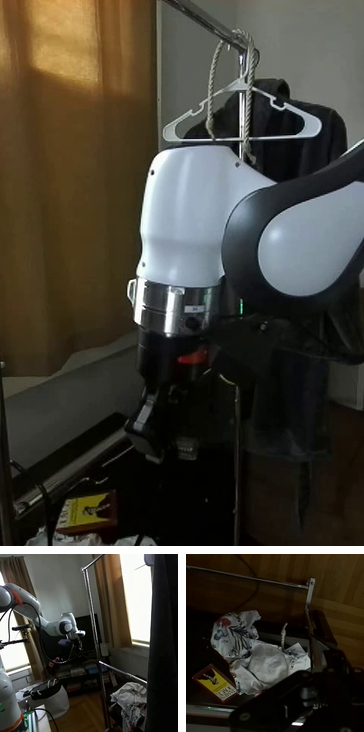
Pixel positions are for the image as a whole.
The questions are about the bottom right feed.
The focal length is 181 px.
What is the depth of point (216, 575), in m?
1.028
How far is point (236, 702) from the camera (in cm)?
85.2
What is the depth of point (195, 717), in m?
0.886
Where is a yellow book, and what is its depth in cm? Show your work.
Position in the image: (220, 686)
Opposite edges: (201, 670), (232, 697)
Size in the image = √((232 - 201)² + (697 - 670)²) = 41 px
Actual size ≈ 18.7 cm
Depth = focal length · actual size / size in the image = 181 · 18.7 / 41 = 82.6 cm
